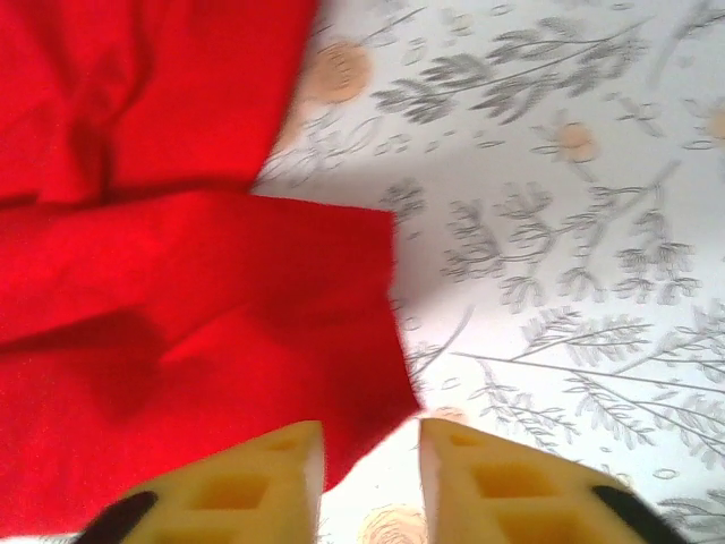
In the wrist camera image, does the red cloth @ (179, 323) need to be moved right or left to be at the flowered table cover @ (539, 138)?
right
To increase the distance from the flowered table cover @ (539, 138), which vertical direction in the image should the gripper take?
down
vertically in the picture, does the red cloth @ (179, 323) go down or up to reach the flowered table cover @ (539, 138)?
up
